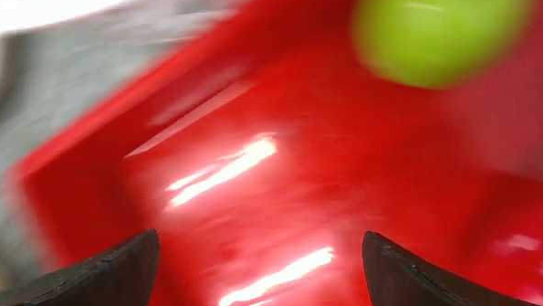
[request] Within 0.03 m, is the end effector aimed at the red tray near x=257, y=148? Answer yes or no.
[reply] no
[request] what's the forward distance to the red tray from the fingertips along the approach axis
Give it in metres. Digits only.
[reply] 0.132
[request] Does the green apple lie left or right of the jaws?
[reply] right
[request] How far forward of the tool tip is the green apple, along the tool axis? Give it in metres. Digits only.
[reply] 0.102
